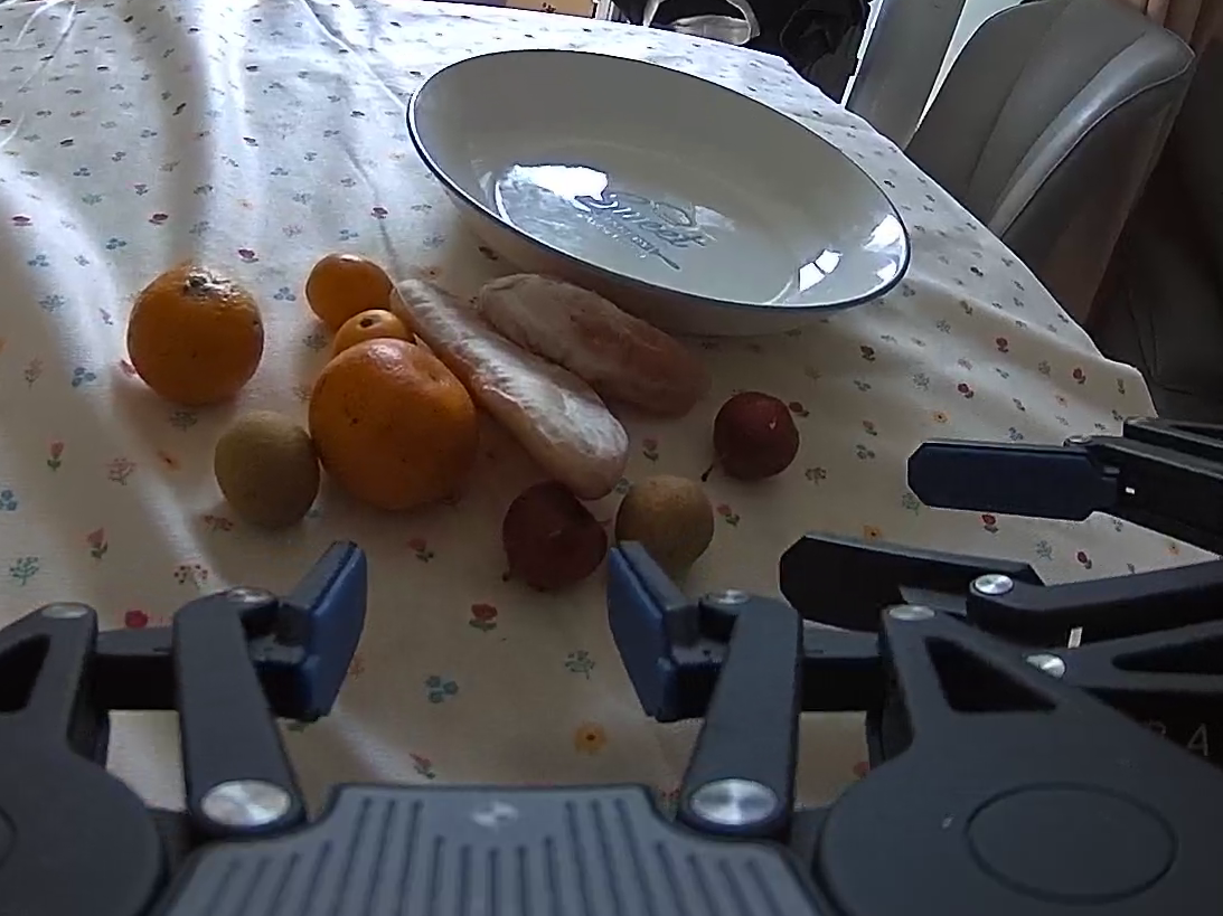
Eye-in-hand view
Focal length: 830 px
<question>Suppose the dark red wrinkled fruit at pixel (753, 426) stays put and the large orange at pixel (392, 421) is blown away from it. Would the large orange at pixel (392, 421) drift to the right in the photo?</question>
<answer>No</answer>
<question>If a cursor moved straight across the picture from left to right, would it pass the large orange at pixel (392, 421) before the dark red wrinkled fruit at pixel (753, 426)?</question>
<answer>Yes</answer>
